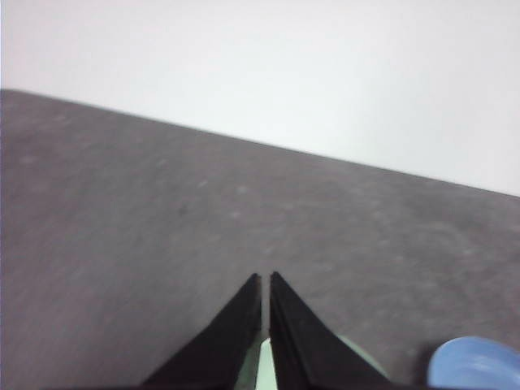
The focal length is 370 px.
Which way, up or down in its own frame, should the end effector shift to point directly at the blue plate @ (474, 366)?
Down.
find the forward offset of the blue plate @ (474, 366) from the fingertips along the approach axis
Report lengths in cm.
Approx. 22.2 cm.
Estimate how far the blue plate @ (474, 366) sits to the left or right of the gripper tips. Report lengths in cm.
Right by 23.6 cm.
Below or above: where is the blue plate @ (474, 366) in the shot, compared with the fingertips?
Below.
